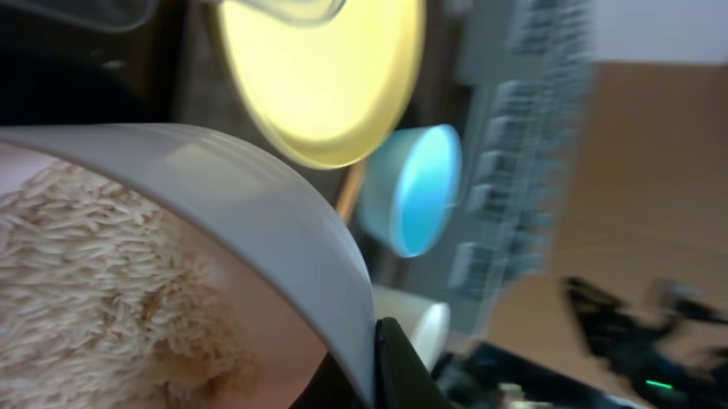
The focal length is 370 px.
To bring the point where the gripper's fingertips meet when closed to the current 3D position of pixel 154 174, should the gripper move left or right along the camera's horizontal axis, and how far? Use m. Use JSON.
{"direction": "left", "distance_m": 0.035}

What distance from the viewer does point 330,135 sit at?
27.1 cm

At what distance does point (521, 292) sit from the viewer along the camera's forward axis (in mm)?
1017

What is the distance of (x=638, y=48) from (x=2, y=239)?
1.104 metres

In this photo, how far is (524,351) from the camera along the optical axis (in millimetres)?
1007

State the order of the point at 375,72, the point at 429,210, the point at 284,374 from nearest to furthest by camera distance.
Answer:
the point at 284,374 < the point at 375,72 < the point at 429,210

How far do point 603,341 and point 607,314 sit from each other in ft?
0.101

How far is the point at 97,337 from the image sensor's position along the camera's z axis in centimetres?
11.7

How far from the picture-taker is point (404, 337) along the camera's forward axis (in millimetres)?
79

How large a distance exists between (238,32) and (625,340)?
0.475 metres

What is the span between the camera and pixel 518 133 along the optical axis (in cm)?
41.0

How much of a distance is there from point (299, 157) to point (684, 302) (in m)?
0.463

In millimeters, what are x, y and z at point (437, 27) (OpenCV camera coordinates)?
(70, -177, 366)

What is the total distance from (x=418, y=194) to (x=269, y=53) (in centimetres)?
21.8

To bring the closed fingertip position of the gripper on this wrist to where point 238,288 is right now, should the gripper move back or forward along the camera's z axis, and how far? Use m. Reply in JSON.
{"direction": "forward", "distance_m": 0.035}

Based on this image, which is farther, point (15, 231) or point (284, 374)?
point (284, 374)

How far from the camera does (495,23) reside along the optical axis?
0.416m

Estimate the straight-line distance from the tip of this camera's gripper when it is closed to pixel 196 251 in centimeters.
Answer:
6.6

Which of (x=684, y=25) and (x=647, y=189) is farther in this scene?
(x=647, y=189)

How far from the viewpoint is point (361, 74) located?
285mm

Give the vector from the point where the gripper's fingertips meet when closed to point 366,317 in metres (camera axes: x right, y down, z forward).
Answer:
(0.001, -0.008, -0.011)

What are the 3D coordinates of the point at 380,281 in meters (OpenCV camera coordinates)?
(0.015, 0.082, 0.398)

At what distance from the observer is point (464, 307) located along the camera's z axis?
0.436m

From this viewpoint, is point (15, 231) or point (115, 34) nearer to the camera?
point (15, 231)

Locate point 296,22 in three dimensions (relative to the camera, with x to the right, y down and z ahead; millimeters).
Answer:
(-42, -110, 221)

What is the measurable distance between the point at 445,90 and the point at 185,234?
358 mm

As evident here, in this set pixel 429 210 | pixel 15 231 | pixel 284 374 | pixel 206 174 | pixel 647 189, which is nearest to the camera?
pixel 206 174
